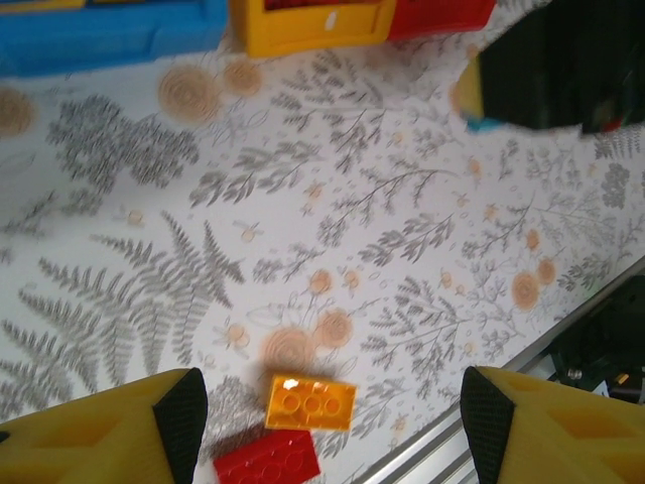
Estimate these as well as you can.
**Question:** Is the blue container near (108, 34) farther from the right or left edge of the photo?
**Answer:** Right

**Question:** Which side edge of the frame is the blue container near (108, 34) farthest from: left or right?
**Answer:** Right

